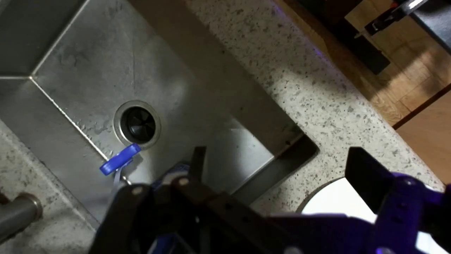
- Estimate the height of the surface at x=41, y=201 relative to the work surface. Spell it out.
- zero centimetres
